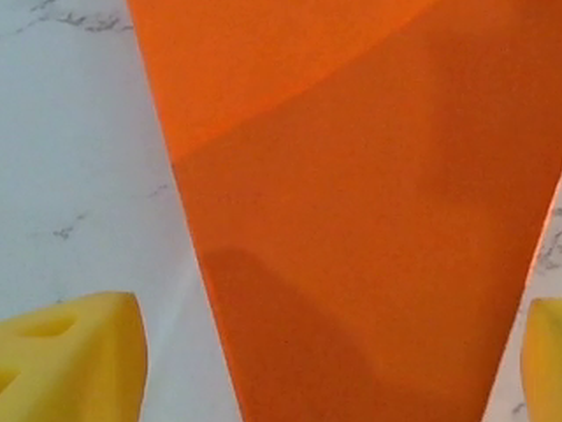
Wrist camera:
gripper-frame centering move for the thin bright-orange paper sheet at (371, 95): right by 0.5cm; up by 2.6cm
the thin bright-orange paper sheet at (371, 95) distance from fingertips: 3.4cm
